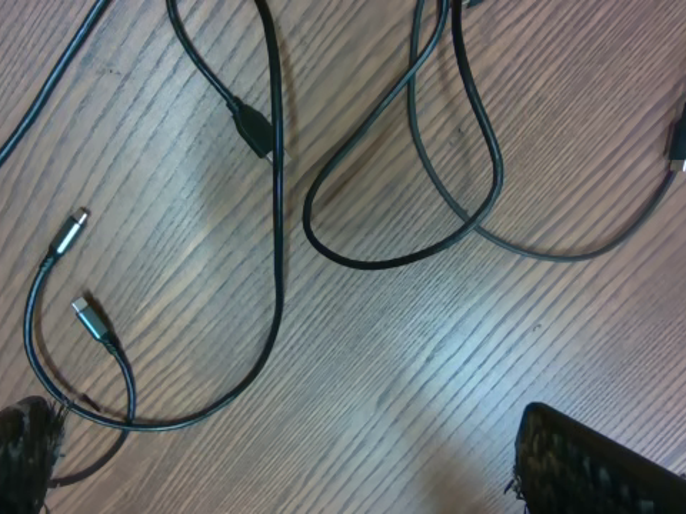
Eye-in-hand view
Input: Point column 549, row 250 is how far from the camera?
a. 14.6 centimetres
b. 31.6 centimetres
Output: b
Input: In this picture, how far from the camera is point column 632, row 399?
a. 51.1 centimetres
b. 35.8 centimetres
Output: b
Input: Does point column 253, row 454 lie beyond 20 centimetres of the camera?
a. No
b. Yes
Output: b
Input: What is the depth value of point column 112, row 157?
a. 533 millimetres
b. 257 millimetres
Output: b
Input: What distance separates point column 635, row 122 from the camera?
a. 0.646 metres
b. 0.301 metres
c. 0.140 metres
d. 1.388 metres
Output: b
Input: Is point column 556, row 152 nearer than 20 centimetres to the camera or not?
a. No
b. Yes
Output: a
